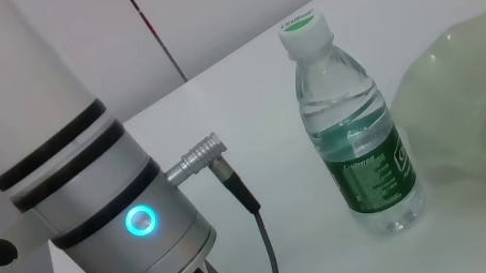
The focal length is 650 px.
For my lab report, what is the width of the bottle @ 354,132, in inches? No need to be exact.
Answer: Just about 2 inches.
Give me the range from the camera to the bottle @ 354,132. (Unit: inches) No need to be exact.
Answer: Roughly 18 inches.
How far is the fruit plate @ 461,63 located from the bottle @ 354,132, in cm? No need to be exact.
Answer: The distance is about 17 centimeters.
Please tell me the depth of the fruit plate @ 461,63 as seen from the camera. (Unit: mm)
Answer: Estimated at 570 millimeters.
